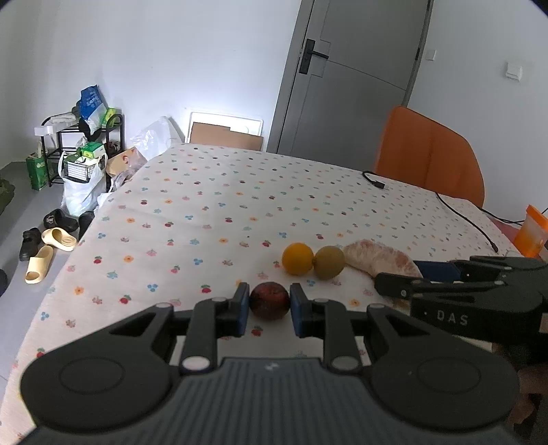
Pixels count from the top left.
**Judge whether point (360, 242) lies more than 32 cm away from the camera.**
no

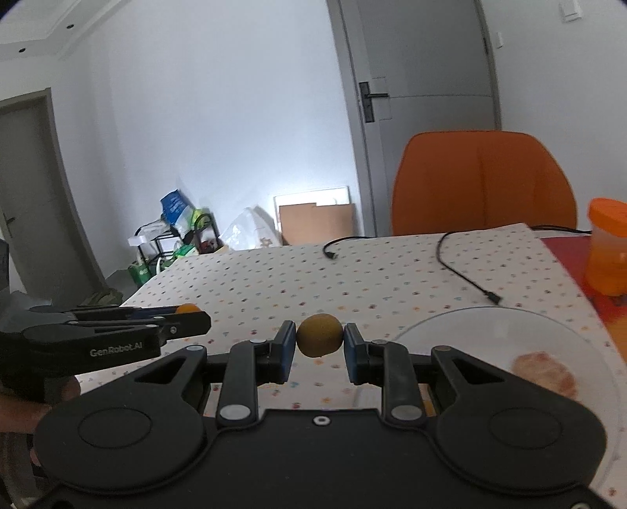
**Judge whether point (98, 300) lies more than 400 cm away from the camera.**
no

